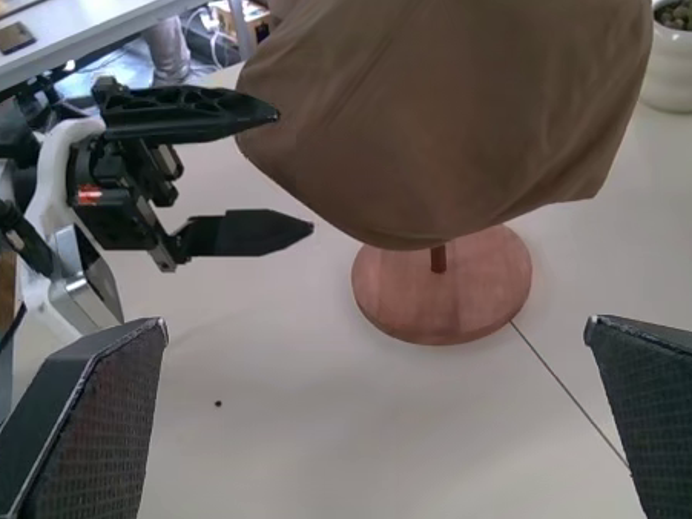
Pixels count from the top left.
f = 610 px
measured distance the stand near (442, 283) to the cap near (464, 71) - 21 cm.
3D dist the surface at (427, 209) to the surface at (322, 152) - 6 cm.
distance from camera to the surface at (548, 263) - 50 cm.
